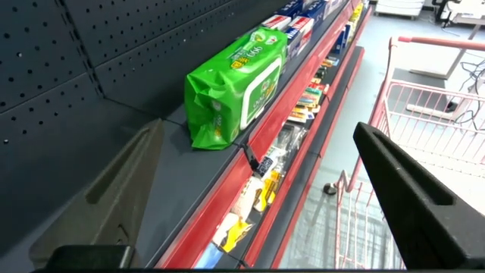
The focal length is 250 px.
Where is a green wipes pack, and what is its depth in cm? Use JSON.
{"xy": [239, 83], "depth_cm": 29.8}
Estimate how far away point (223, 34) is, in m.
0.701
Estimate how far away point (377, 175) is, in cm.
10.9
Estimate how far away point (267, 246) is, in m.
1.044
